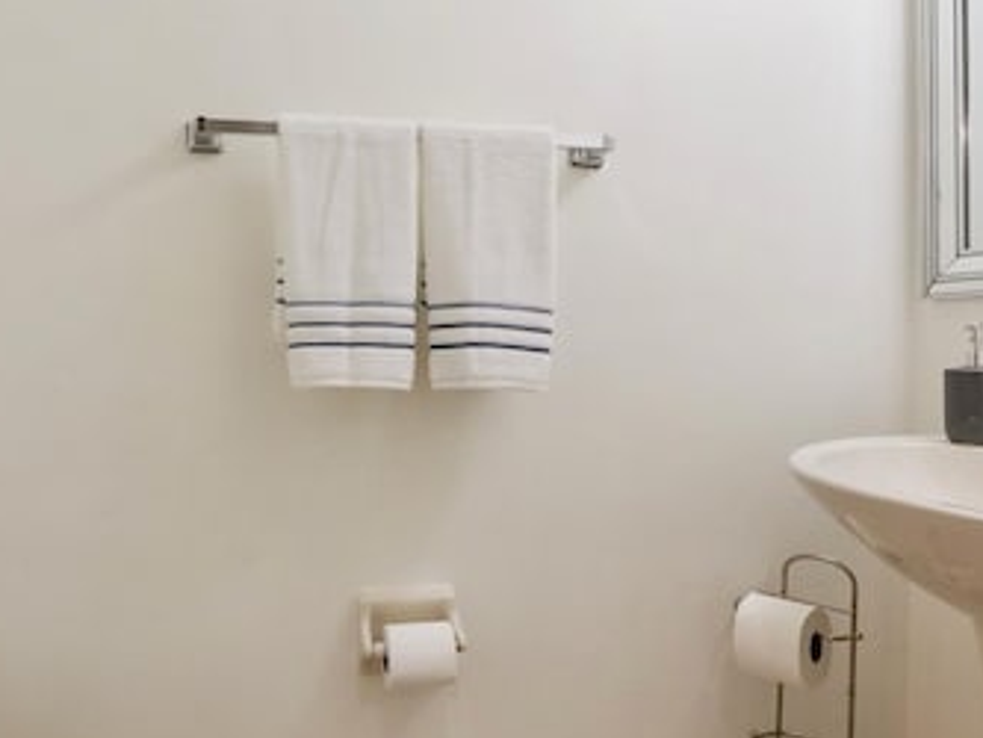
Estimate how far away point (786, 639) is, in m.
1.171
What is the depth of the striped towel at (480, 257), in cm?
116.5
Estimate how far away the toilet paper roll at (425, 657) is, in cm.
115.4
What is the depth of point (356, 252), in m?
1.128
